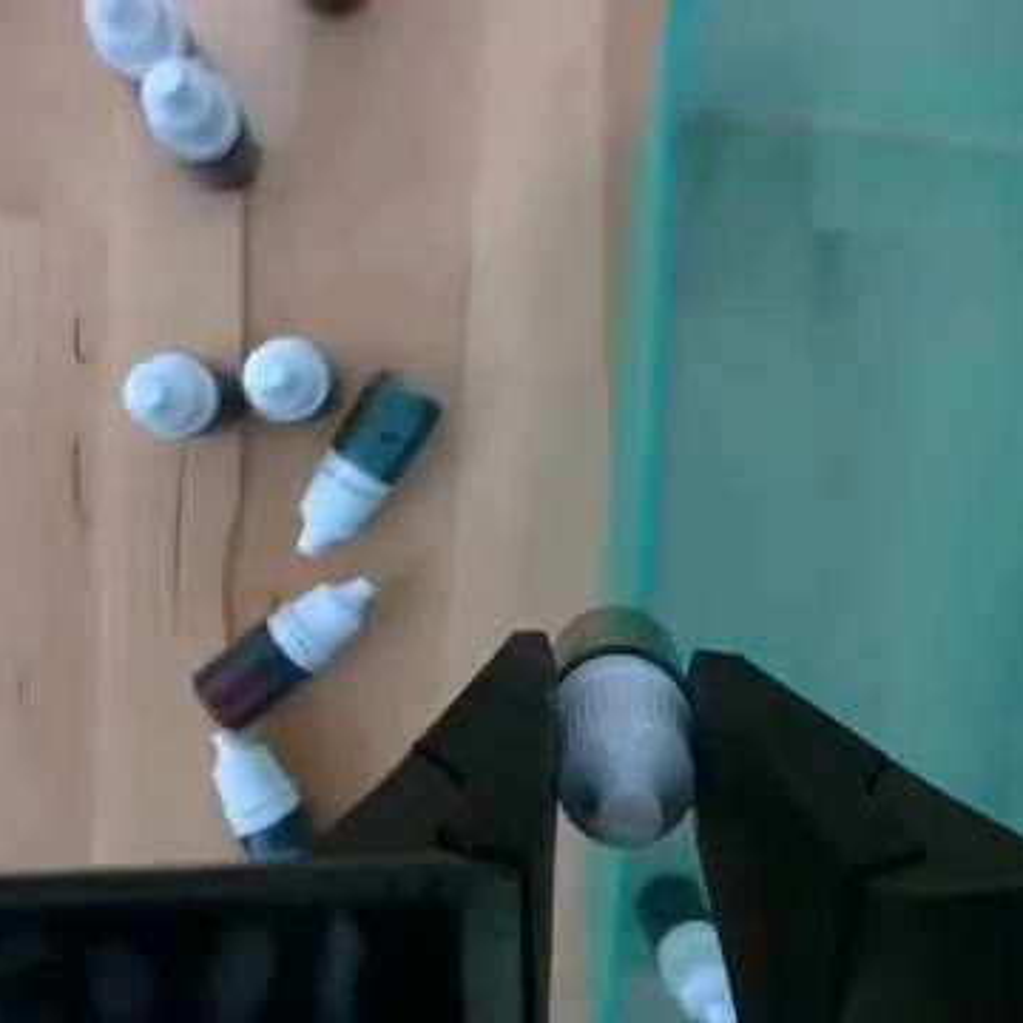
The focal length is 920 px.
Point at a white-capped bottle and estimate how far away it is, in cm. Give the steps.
Location: (194, 117)
Opposite edges: (173, 152), (231, 93)
Span in the image = √((231 - 173)² + (152 - 93)²) = 83 px
Physical span ≈ 1.7 cm
Distance = focal length × physical span / span in the image = 920 × 1.7 / 83 = 18.8 cm
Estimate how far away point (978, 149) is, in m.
0.244
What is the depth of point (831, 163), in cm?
24.0
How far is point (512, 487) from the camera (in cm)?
23.9
